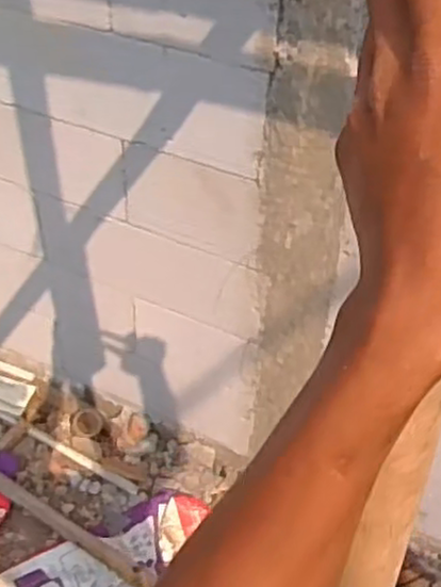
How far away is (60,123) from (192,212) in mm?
325

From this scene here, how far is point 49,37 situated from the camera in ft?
4.808

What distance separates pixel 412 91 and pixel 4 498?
1745 mm

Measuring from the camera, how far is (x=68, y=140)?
159.0cm

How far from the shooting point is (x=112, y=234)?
173.4cm

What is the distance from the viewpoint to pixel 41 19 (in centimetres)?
145.5

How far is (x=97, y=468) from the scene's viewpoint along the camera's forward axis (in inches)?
75.65

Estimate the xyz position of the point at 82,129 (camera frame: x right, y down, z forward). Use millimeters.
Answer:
(-280, -325, 1554)

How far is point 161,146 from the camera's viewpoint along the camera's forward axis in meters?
1.481

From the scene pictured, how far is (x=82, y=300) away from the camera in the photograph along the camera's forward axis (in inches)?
75.18

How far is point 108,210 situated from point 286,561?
1.432 metres

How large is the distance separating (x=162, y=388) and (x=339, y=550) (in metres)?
1.616

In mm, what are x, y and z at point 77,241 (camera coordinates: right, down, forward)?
(-336, -117, 1773)

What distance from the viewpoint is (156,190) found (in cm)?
156.7

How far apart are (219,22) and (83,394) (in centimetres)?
116.3

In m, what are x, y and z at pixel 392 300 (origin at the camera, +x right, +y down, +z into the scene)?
(0.060, 0.003, 0.270)

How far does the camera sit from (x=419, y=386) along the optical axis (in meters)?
0.271

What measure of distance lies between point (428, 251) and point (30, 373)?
1996 millimetres
